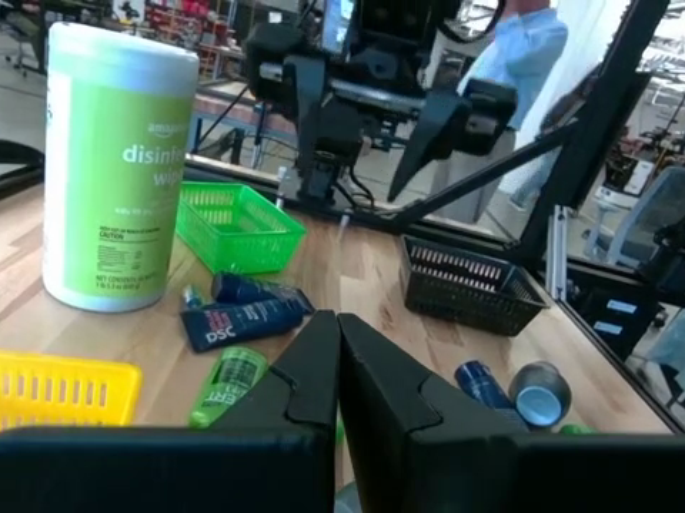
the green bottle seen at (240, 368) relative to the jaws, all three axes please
About 1.9 inches to the left, 5.2 inches down and 7.5 inches forward.
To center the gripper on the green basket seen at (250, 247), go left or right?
The answer is left.
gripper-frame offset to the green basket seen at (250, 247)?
Using the gripper's own axes, the move from the fingertips to the green basket seen at (250, 247) is 2.2 inches to the left, 4.0 inches down and 14.9 inches forward.
